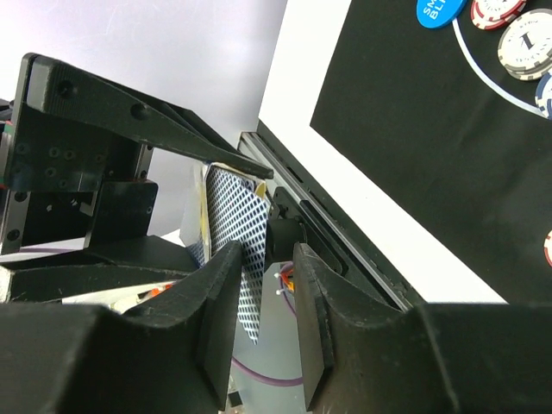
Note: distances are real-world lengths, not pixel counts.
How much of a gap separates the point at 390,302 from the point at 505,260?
138mm

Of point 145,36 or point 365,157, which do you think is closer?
point 365,157

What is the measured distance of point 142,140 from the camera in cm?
17.1

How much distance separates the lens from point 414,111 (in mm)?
336

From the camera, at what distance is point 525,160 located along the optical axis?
0.250 meters

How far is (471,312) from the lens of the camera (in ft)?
0.113

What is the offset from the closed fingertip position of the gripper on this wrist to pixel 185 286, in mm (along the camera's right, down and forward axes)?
(-21, 3, -57)

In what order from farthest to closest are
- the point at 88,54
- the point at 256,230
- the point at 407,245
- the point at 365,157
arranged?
the point at 88,54, the point at 365,157, the point at 407,245, the point at 256,230

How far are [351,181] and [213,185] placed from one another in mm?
278

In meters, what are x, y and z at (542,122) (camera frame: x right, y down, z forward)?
(0.191, -0.059, 0.240)

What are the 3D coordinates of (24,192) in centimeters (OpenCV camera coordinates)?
(-12.1, -0.6, 16.3)

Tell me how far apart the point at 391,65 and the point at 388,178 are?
0.120 metres

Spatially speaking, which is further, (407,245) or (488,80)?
(407,245)

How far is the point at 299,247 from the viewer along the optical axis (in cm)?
13.4

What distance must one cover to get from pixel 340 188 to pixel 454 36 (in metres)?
0.207

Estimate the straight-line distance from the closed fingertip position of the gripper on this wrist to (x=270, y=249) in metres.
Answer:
0.311

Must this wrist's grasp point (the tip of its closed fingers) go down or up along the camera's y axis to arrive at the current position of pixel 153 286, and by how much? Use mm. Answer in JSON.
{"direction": "down", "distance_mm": 29}

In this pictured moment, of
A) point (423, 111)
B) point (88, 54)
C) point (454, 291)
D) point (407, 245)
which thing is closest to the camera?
point (454, 291)

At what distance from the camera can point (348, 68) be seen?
421 millimetres

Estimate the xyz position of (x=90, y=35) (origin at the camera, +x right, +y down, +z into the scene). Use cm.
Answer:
(-27.6, -25.5, 50.3)

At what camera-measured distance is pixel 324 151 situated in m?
0.467

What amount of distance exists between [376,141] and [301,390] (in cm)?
39.7

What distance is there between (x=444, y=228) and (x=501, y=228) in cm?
5.0

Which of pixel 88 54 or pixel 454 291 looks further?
pixel 88 54

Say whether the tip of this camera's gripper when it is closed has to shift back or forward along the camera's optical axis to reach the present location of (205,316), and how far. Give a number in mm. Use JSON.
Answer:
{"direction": "back", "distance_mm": 78}

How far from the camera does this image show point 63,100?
14.3cm

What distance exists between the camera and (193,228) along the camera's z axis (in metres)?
0.214
